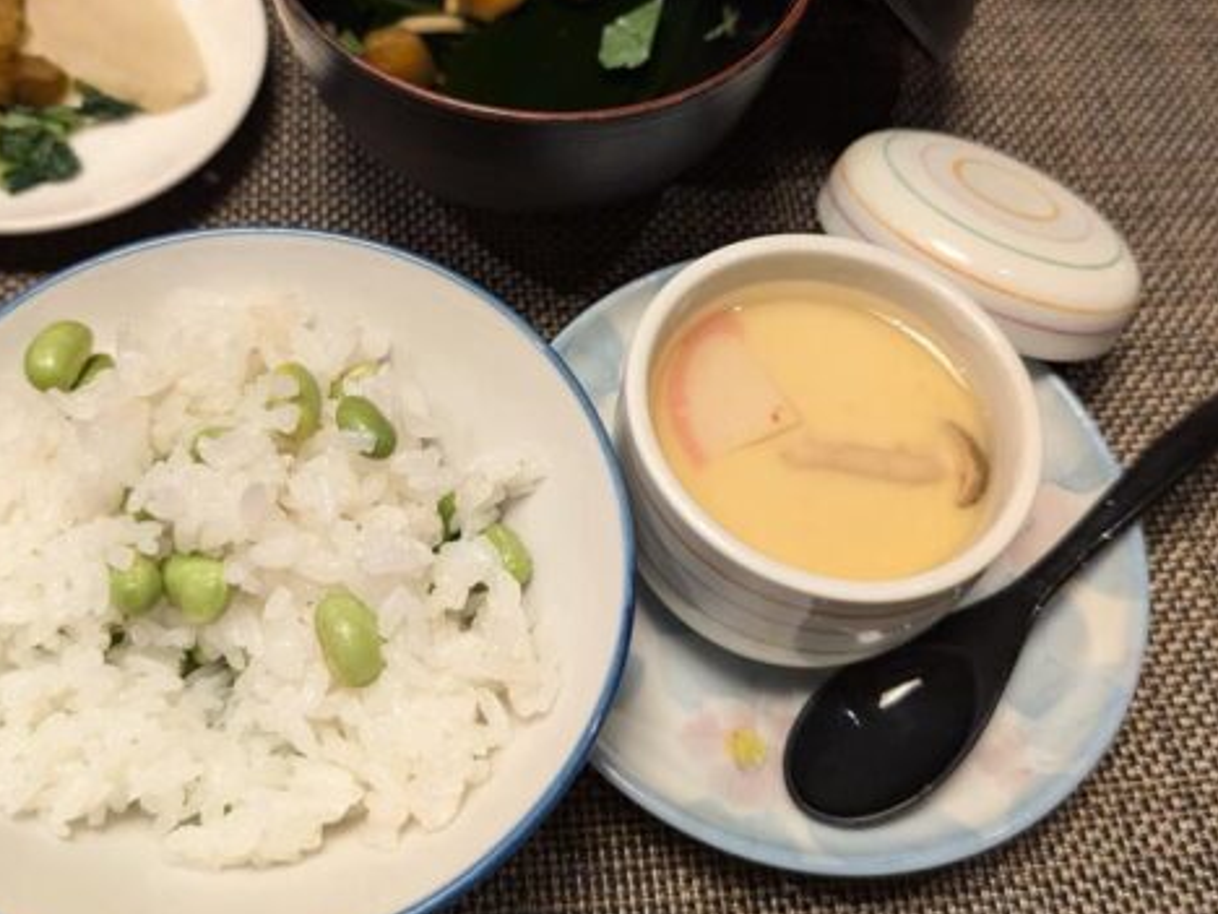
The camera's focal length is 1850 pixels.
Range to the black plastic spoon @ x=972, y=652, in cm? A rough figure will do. 33 centimetres
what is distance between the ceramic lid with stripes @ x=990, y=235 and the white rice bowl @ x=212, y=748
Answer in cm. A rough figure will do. 18 centimetres
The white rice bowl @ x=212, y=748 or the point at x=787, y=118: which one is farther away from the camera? the point at x=787, y=118
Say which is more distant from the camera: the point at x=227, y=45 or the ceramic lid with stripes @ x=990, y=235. the point at x=227, y=45
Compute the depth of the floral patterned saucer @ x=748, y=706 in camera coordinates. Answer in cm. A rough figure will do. 33 centimetres
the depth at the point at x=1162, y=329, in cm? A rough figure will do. 41 centimetres
